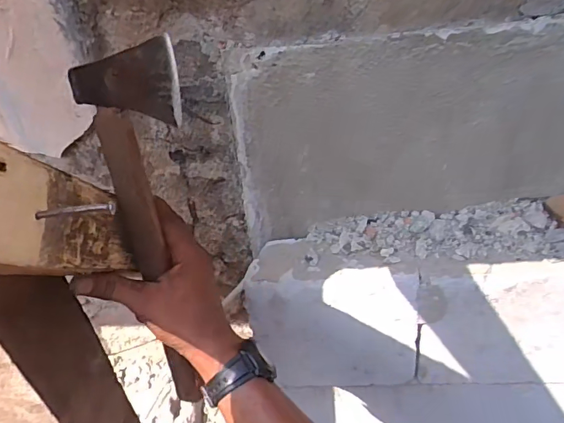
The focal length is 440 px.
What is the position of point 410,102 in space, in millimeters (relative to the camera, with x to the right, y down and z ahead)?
(142, -121, 488)

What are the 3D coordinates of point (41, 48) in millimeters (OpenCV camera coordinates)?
(-263, -179, 482)

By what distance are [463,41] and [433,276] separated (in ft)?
0.82

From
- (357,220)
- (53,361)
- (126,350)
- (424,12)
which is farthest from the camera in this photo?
(126,350)

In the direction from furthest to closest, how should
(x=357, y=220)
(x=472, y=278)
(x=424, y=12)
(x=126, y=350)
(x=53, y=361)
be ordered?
(x=126, y=350) > (x=357, y=220) > (x=472, y=278) > (x=424, y=12) > (x=53, y=361)

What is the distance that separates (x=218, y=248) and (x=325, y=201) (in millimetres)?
179

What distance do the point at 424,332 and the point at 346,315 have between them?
0.337ft

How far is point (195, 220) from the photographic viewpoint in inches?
24.20

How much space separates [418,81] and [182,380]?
39.7 centimetres

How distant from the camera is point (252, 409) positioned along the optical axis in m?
0.35

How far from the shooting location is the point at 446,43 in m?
0.45

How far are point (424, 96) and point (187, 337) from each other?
0.35 meters

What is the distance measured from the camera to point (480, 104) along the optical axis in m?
0.48

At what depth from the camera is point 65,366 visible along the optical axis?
0.37 m

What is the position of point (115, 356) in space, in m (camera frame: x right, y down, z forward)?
(-0.295, 0.257, 0.782)

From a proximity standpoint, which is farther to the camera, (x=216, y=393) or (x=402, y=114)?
(x=402, y=114)

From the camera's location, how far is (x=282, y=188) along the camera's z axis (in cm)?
56.0

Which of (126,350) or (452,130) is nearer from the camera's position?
(452,130)

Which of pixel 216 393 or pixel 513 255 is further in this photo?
pixel 513 255

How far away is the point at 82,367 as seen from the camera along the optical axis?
1.278 ft

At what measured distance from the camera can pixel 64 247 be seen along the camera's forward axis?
28.8 cm

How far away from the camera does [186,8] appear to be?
0.46 metres

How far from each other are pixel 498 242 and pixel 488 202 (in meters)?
0.06
